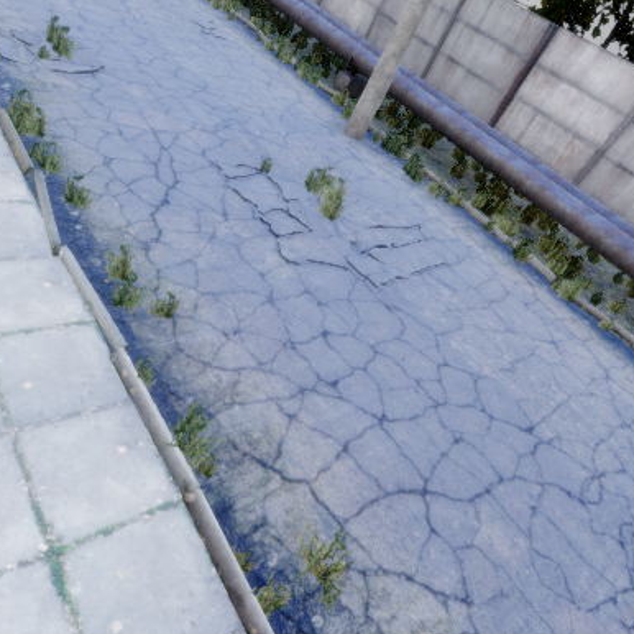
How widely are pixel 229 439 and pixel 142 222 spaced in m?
3.24

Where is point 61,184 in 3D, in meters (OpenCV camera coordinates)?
(-3.23, -1.67, 6.33)

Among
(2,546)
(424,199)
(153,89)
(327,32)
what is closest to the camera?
(2,546)

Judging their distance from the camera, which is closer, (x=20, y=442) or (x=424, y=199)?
(x=20, y=442)

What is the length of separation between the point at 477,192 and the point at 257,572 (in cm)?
1121

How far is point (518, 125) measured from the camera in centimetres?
1463

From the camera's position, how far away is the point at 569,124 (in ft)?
45.1

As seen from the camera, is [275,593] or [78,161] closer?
[275,593]

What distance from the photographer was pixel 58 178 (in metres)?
6.40

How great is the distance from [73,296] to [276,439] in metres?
2.47

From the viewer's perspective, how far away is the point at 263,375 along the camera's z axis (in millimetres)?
5471

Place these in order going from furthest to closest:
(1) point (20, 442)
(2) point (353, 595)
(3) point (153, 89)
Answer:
(3) point (153, 89) > (2) point (353, 595) > (1) point (20, 442)

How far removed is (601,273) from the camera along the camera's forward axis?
12587mm

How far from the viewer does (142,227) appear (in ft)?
21.0

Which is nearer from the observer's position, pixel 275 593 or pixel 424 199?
pixel 275 593

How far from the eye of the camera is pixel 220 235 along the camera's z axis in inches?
277

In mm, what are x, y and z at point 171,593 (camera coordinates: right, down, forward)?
(-1008, 1882, 3584)

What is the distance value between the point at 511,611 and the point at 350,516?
1.57 m

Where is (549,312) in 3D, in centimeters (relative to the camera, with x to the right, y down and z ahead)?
(408, -10, 971)

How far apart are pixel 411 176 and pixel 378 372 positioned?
6.87m

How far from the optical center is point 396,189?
11.1 metres

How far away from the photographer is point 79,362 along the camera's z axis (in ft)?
15.0

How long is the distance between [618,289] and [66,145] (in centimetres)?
1152
